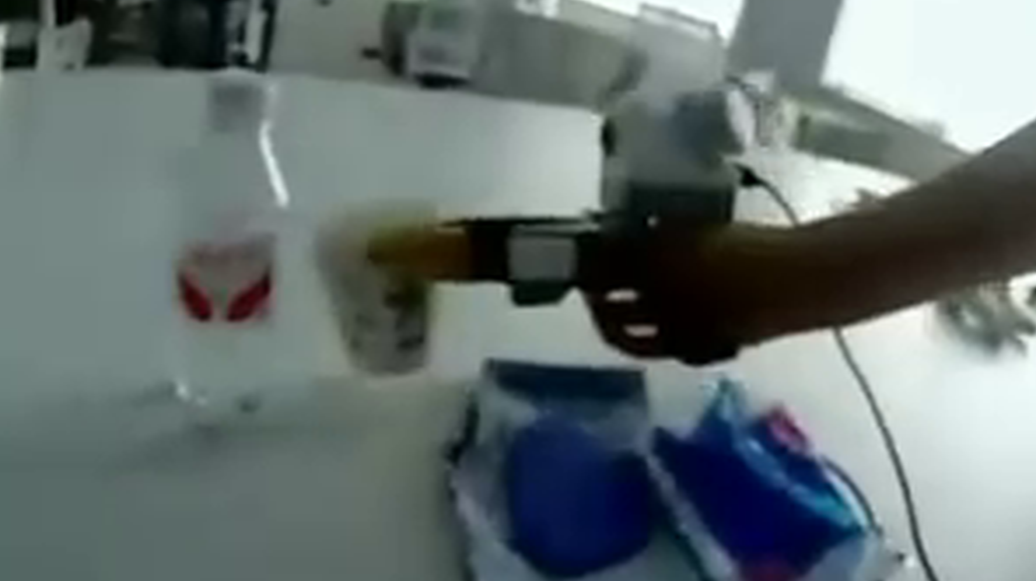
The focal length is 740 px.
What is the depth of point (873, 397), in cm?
57.8
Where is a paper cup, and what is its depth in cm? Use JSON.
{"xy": [379, 306], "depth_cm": 37.5}
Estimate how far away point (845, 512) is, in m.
0.32
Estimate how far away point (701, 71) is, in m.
2.45
